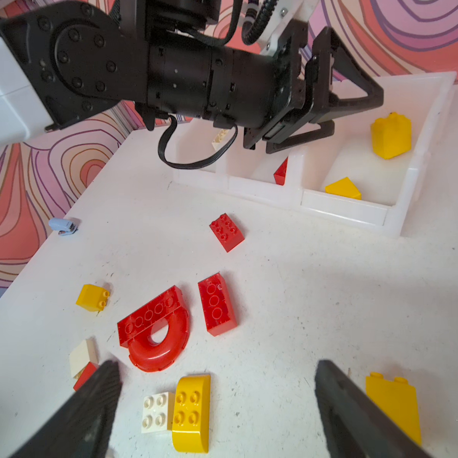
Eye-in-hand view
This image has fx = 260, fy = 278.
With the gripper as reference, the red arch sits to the left.
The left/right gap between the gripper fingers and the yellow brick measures 2.5 cm left.
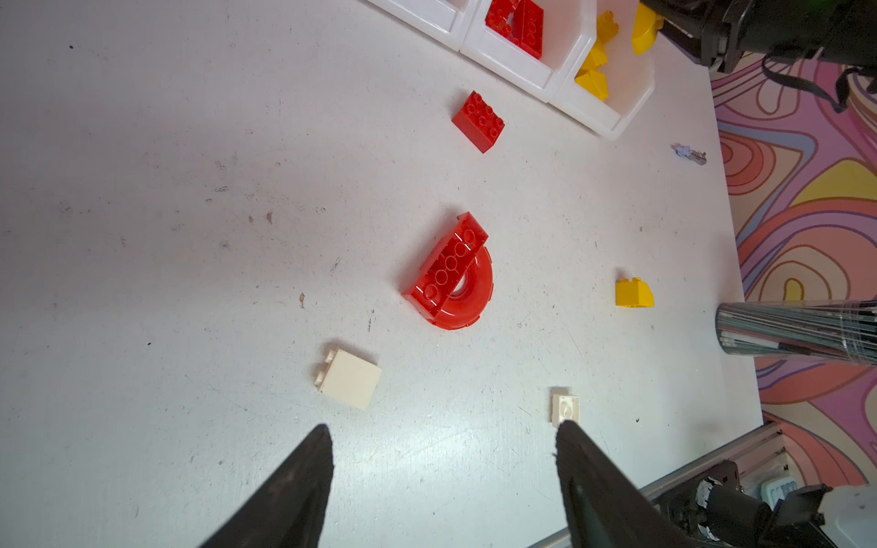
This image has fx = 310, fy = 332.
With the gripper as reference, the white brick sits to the left.
